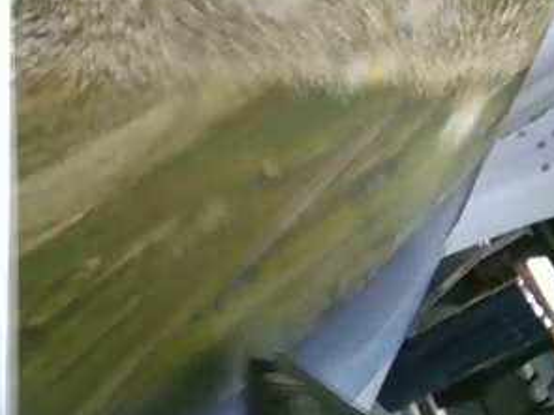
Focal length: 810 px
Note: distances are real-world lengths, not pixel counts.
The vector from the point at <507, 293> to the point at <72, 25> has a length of 0.90 m.
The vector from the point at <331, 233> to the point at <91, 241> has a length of 0.08 m.
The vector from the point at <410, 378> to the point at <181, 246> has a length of 0.90 m.
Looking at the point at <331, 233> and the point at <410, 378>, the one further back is the point at <410, 378>.
